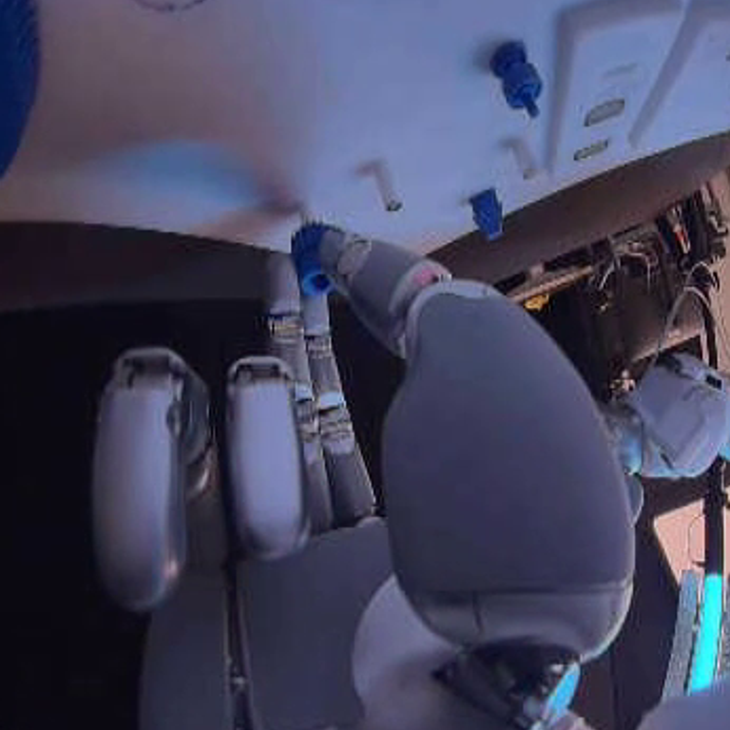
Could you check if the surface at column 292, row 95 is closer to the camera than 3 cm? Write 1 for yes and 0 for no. 0
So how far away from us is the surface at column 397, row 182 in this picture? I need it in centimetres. 13.8 cm
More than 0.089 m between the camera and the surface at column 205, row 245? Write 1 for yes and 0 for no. 1
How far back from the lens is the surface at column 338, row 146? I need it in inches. 4.0 in
